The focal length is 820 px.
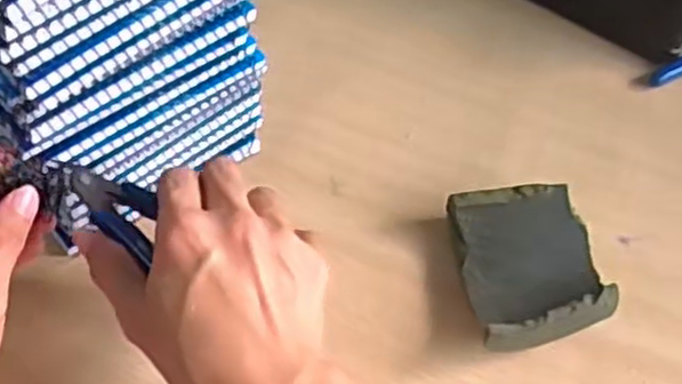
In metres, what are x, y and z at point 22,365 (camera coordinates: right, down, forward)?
(-0.173, 0.094, 0.438)

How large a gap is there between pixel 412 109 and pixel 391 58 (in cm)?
4.7

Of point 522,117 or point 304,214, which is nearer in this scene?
point 304,214

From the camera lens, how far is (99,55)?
0.369m

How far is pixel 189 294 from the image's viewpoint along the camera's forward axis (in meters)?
0.340

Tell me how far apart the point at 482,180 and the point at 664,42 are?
173 mm

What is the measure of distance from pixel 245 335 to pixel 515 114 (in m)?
0.294

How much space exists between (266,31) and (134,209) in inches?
8.57

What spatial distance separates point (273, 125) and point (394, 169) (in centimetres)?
8.5

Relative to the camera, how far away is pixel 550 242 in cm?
47.0

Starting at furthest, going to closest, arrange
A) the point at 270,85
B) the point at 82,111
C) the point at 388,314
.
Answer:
the point at 270,85 > the point at 388,314 > the point at 82,111

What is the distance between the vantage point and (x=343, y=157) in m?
0.527

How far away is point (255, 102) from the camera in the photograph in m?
0.502

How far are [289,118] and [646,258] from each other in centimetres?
23.8

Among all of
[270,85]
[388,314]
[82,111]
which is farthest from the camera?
[270,85]

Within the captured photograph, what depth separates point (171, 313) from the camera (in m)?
0.340

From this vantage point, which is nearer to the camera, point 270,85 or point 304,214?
point 304,214

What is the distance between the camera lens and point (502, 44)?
0.599 meters

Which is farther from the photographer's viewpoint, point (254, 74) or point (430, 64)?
point (430, 64)

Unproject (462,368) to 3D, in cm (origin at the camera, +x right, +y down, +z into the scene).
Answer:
(6.5, 9.6, 44.9)

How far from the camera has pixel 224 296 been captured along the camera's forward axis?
1.118ft

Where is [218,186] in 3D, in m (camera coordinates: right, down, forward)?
(-0.057, -0.002, 0.378)

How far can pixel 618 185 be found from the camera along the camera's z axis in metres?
0.531
